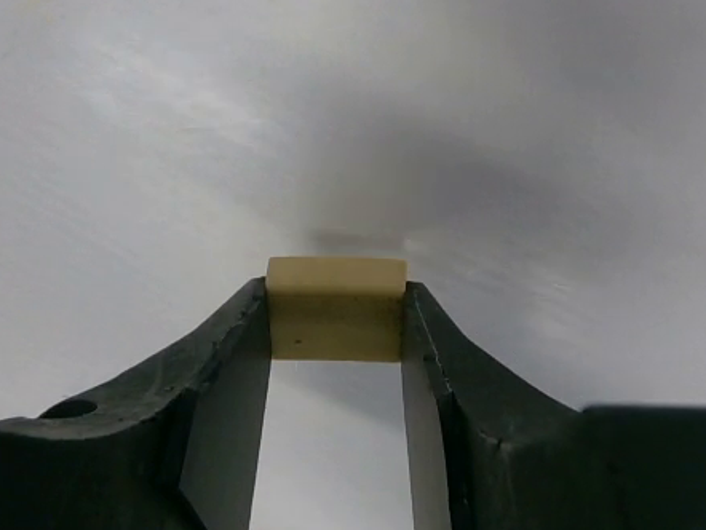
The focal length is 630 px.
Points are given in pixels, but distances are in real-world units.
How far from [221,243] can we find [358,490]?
4.00 inches

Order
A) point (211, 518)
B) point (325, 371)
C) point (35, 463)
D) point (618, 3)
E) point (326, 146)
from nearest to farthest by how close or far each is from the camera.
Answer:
point (35, 463) < point (211, 518) < point (618, 3) < point (326, 146) < point (325, 371)

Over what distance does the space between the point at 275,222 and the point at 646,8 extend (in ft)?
0.319

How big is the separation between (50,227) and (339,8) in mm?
96

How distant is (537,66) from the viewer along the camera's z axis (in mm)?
133

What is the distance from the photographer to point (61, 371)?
7.64 inches

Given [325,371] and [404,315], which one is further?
[325,371]

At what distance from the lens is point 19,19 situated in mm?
135

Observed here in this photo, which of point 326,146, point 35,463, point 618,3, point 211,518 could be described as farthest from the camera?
point 326,146

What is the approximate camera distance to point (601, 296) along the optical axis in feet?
0.540

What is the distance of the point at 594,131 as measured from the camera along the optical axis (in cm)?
14.0

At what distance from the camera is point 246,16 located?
13.2cm

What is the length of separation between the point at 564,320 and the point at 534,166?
0.154 ft

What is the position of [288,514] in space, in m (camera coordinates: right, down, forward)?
(-0.022, 0.086, 0.224)

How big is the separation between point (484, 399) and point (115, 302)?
0.127 m

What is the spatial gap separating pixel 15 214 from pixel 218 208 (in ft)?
0.180

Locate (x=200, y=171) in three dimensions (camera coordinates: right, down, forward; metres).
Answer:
(-0.037, -0.023, 0.153)

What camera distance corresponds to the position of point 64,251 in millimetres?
169

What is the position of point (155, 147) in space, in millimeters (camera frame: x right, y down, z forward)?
(-48, -29, 150)

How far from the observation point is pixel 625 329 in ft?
0.558

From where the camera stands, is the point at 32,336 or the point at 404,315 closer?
the point at 404,315

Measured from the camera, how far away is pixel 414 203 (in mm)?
154

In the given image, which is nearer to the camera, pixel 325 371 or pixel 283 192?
pixel 283 192
